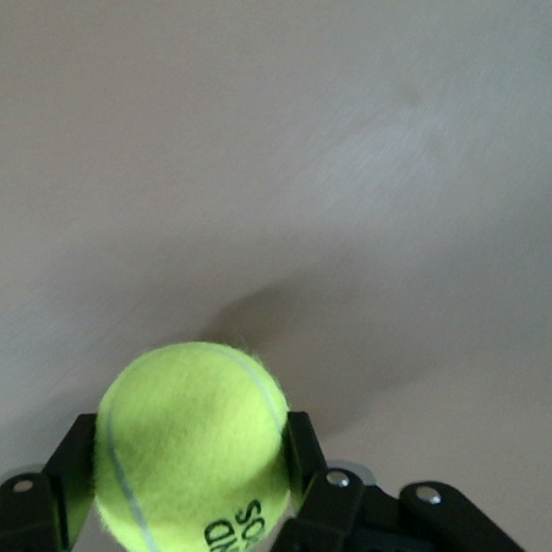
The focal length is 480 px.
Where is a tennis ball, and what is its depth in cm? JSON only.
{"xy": [190, 466], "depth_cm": 12.4}
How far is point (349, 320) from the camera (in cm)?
19.4
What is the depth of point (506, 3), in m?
0.181
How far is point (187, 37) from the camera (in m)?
0.196
